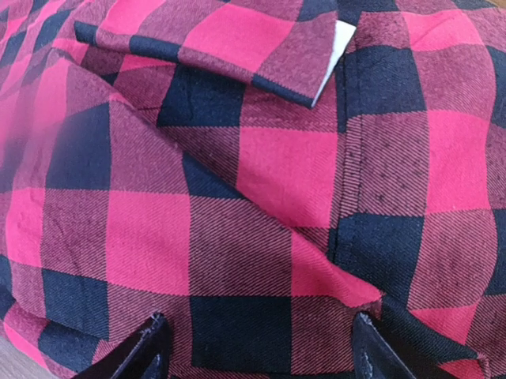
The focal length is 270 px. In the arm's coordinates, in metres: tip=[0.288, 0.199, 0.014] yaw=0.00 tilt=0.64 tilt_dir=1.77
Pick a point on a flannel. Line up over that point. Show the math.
Flannel: at (175, 185)
Spot straight below the gripper: (261, 330)
Offset right in the image ≈ -0.029 m
Offset up in the image ≈ 0.055 m
Image right, in the arm's axes = (cos(yaw), sin(yaw)) = (cos(0.00), sin(0.00)) = (1.000, 0.000)
Image up, in the arm's axes = (-sin(yaw), cos(yaw)) = (0.000, 1.000)
Move = offset right × image right + offset up × image up = -0.029 × (1.000, 0.000) + 0.055 × (0.000, 1.000) = (-0.029, 0.055) m
Goal = tip + move = (0.288, 0.199) + (-0.029, 0.055) = (0.259, 0.254) m
Distance to move = √((-0.029)² + 0.055²) = 0.062 m
Already lined up (within 0.02 m)? 0.062 ≥ 0.02, so no
